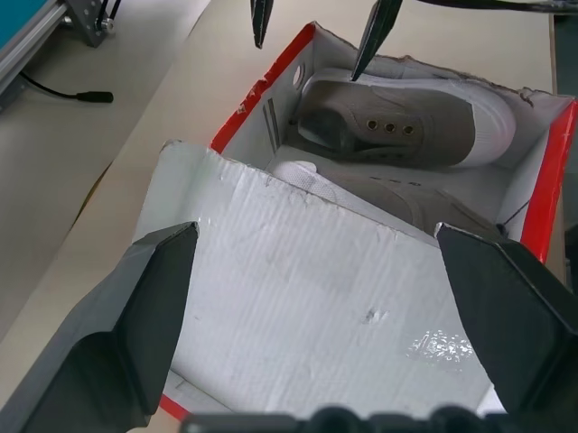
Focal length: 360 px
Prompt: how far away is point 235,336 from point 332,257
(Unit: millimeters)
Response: 75

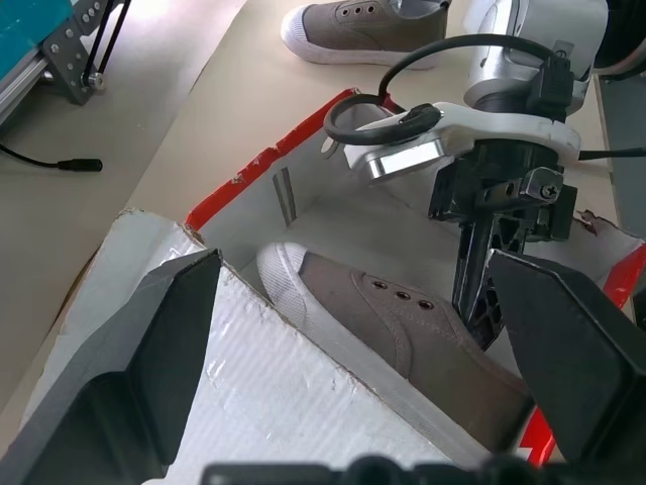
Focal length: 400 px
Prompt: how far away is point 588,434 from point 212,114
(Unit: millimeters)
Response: 369

